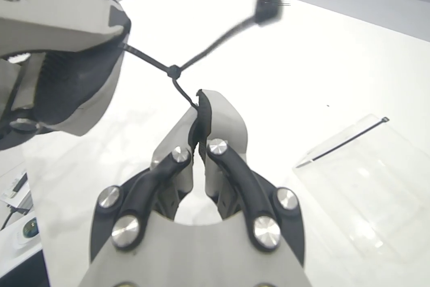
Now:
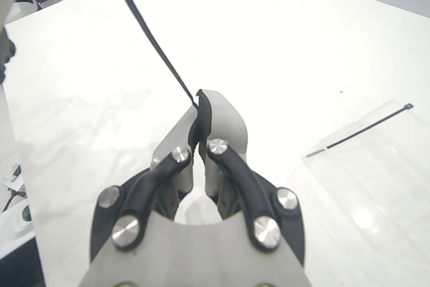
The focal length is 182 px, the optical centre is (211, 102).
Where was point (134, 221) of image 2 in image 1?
on the gripper
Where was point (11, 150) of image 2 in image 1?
[12, 165]
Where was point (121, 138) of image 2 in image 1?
[125, 153]
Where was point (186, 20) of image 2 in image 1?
[184, 40]
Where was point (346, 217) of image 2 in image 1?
[335, 224]
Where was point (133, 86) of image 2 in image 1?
[136, 104]
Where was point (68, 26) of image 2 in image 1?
hidden
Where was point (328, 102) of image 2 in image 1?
[317, 116]
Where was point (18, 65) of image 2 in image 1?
hidden
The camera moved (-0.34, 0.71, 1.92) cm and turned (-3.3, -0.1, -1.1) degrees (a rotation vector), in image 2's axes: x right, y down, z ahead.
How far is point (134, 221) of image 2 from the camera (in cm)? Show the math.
Match in image 1: it moves with the camera, so can't triangulate
Depth ≈ 5.8 cm
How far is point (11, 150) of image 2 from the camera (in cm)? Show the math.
Match in image 1: (12, 165)
Lens distortion: small
Corrected for the turn = (12, 165) rotated by (3.3, 0.1, 1.1) degrees = (15, 150)
Shift in x = 15 − 11 = 4 px, too small to triangulate
Depth ≈ 94.2 cm
